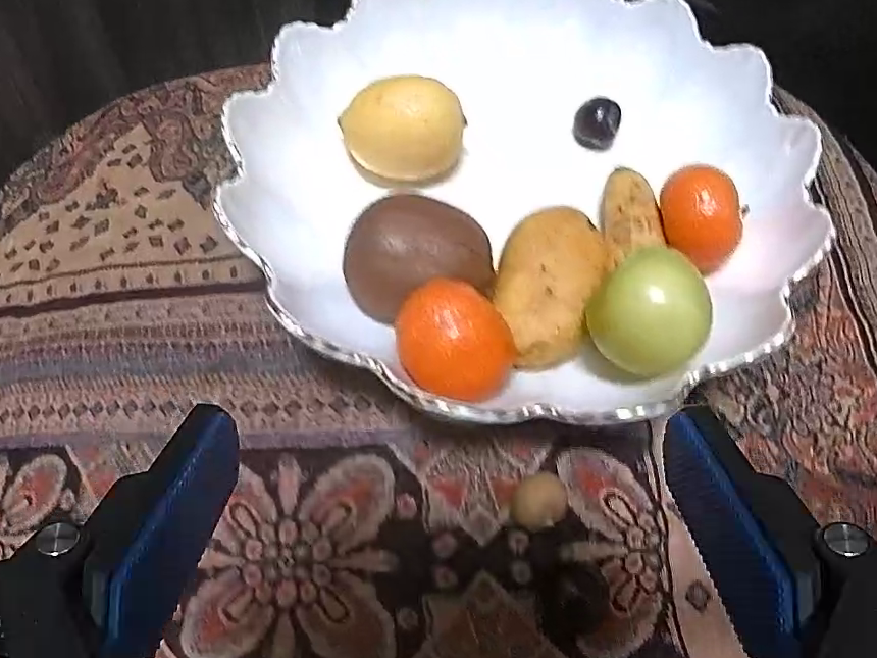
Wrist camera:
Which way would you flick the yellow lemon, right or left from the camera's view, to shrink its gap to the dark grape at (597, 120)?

Right.

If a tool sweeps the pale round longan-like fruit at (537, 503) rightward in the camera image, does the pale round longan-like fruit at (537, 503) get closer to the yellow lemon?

No.

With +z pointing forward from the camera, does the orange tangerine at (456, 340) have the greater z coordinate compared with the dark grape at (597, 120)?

No.

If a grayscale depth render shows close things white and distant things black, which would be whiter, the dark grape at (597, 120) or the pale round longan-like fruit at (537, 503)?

The pale round longan-like fruit.

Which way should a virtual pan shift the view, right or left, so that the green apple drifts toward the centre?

Right.

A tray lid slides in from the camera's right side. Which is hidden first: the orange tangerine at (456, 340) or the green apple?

The green apple.

